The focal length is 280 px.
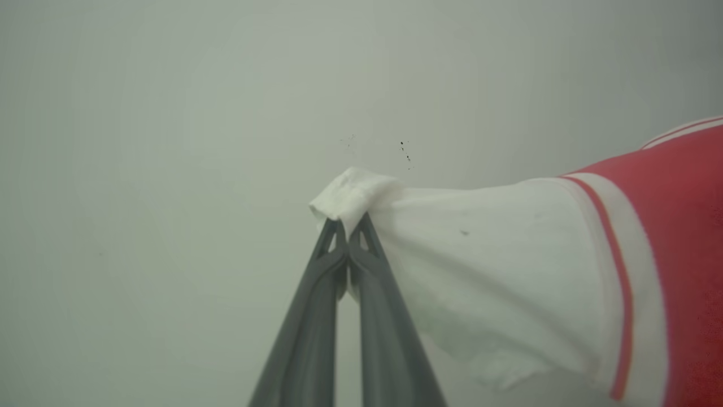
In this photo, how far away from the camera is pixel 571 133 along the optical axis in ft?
1.627

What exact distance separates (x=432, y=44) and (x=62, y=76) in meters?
0.651

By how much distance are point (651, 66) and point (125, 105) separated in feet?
3.331

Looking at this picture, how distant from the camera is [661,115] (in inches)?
20.17

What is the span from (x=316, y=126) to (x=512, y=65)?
0.378m

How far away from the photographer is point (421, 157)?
476 millimetres

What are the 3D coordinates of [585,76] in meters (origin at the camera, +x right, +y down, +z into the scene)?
(0.432, -0.230, 0.509)

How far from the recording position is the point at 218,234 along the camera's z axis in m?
0.443

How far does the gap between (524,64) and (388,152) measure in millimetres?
311

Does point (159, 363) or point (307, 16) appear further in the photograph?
point (307, 16)

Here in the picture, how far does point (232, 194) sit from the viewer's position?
463 mm

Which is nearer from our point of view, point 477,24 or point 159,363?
point 159,363

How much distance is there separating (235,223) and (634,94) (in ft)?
2.581

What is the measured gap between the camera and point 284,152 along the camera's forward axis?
47.5cm

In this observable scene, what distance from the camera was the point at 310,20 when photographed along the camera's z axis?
49.9 cm

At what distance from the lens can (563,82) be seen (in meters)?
0.504

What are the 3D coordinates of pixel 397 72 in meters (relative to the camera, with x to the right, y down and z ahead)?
(0.066, -0.220, 0.487)

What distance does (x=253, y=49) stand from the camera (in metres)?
0.487

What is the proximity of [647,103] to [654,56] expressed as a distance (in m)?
0.121

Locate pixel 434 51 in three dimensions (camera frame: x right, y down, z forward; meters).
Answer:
(0.134, -0.263, 0.496)
